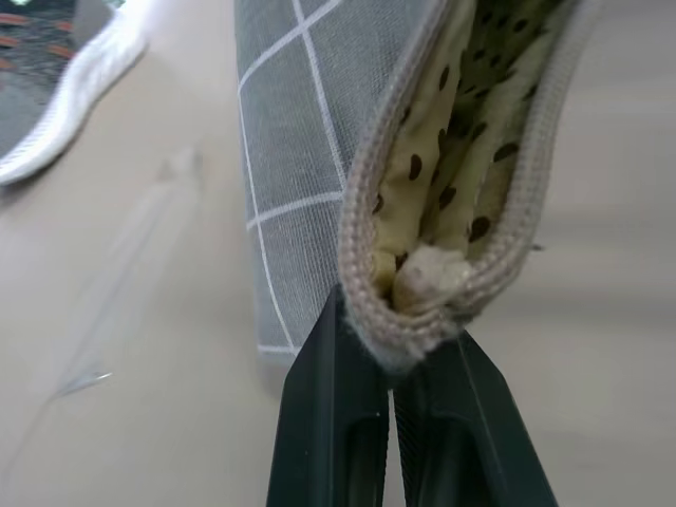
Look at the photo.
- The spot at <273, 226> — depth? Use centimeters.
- 12.0 cm
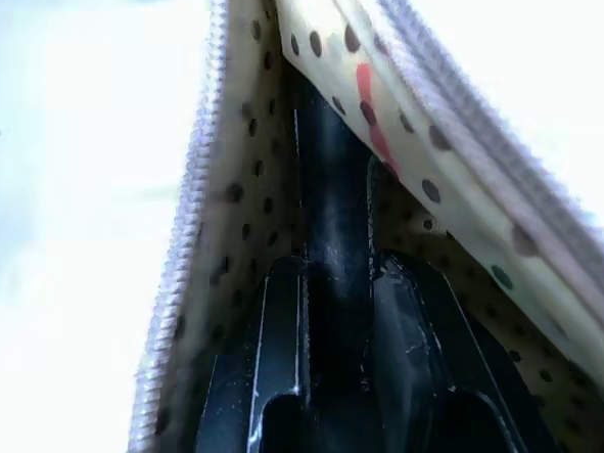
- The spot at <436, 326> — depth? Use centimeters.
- 6.5 cm
